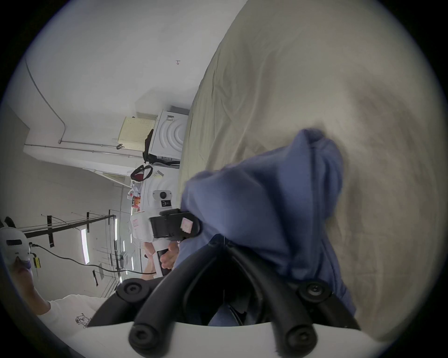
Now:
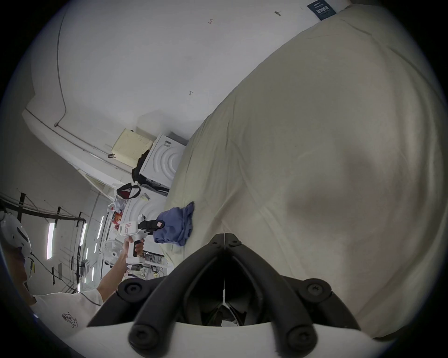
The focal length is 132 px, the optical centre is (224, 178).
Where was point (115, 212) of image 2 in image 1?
[133, 197]
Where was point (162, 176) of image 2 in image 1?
[171, 150]
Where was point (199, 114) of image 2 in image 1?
[193, 80]
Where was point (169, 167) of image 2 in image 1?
[176, 140]
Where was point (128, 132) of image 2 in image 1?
[130, 119]
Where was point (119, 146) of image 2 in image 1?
[124, 135]
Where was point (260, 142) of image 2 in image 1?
[236, 69]
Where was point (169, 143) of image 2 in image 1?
[172, 116]
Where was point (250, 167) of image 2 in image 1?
[230, 98]
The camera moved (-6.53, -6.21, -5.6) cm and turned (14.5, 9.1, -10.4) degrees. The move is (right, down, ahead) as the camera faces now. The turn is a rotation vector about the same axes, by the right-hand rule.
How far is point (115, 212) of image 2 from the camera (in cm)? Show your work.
Match in image 1: (133, 197)
Lens distortion: too large to triangulate
Estimated depth: about 94.8 cm
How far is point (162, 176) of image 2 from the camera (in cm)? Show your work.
Match in image 1: (171, 150)
Lens distortion: too large to triangulate
Estimated depth: about 126.3 cm
